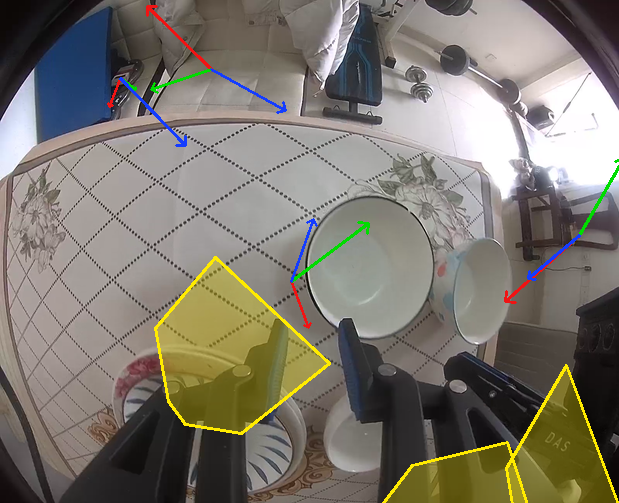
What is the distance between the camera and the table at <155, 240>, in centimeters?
The table at <155, 240> lies at roughly 20.9 centimeters from the camera.
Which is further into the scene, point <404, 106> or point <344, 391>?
Of point <404, 106> and point <344, 391>, the one with the larger depth is point <404, 106>.
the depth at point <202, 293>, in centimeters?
The camera sees point <202, 293> at a depth of 22.1 centimeters.
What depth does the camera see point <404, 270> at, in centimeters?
The estimated depth of point <404, 270> from the camera is 22.8 centimeters.
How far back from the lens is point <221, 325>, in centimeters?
Point <221, 325> sits 22.5 centimeters from the camera.
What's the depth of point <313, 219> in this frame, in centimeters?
Along the camera's viewing axis, point <313, 219> is 24.3 centimeters out.
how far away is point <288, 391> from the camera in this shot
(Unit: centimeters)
Point <288, 391> has a depth from the camera of 23.9 centimeters.
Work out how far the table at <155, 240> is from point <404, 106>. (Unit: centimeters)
The actual distance between the table at <155, 240> and point <404, 106> is close to 144.2 centimeters.
